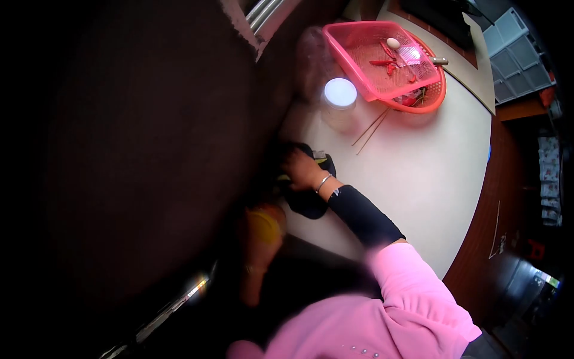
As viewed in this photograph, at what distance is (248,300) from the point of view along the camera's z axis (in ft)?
1.030

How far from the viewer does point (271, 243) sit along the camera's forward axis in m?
0.373

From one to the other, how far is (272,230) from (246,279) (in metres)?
0.121

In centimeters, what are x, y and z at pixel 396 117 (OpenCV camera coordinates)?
(31.3, -20.6, 48.2)

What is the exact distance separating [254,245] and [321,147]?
12.58 inches

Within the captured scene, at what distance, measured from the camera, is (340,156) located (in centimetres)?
51.1

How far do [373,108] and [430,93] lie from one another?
22.0 cm

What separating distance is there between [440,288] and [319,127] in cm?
47.9

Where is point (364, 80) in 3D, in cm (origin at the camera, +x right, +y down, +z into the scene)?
(14.1, -20.8, 31.0)

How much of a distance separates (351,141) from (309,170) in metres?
0.163

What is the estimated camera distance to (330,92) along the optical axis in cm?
35.2

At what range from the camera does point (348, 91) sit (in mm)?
347

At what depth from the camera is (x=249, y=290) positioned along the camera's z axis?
32.0cm

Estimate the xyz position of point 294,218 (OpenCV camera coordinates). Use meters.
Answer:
(-0.002, 0.100, 0.523)

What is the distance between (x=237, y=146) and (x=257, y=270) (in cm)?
24.6

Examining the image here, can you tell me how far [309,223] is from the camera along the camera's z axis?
0.514 meters

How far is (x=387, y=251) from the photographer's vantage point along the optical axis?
0.815 ft

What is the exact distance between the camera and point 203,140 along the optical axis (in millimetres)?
223
